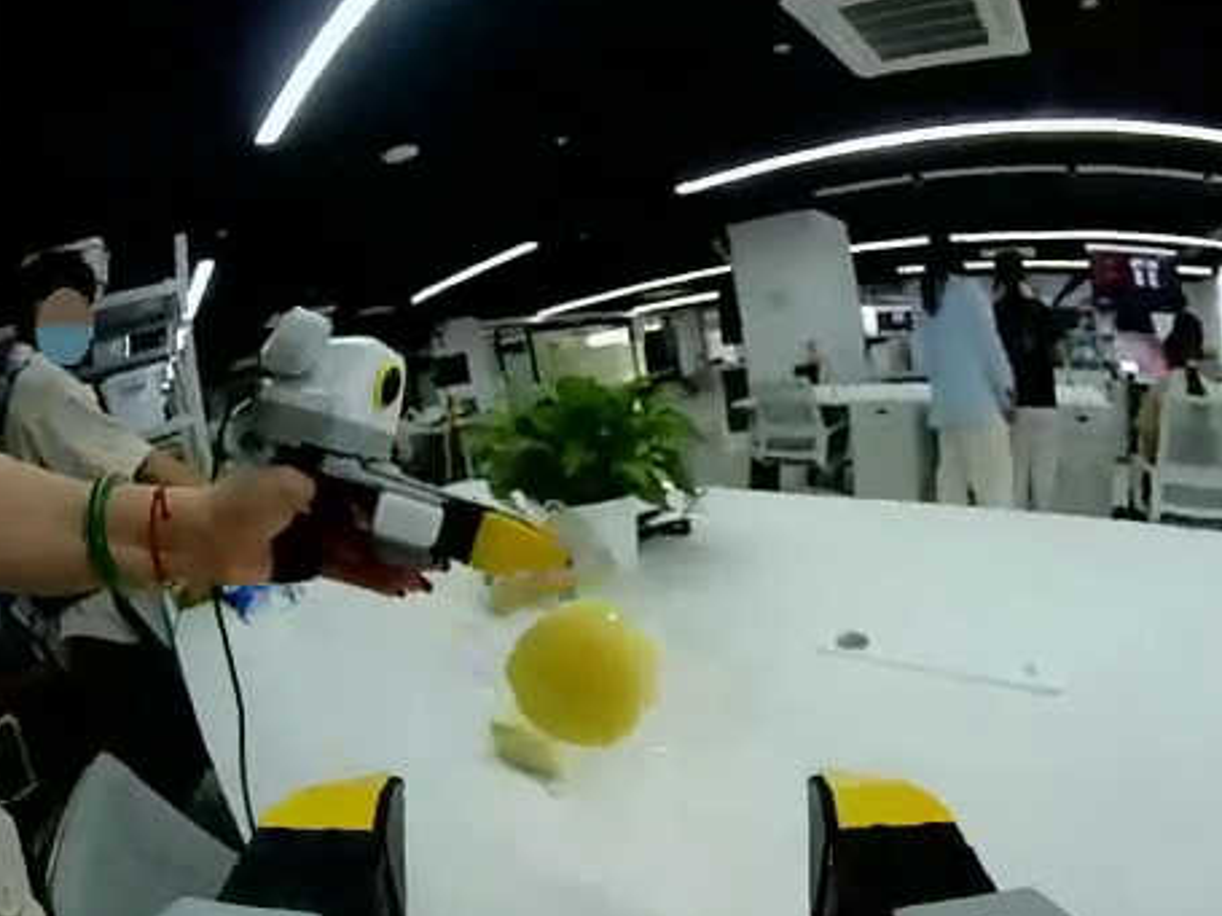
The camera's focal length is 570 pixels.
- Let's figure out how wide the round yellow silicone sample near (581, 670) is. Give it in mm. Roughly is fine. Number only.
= 75
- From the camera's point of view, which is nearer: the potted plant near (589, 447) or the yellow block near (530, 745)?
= yellow block
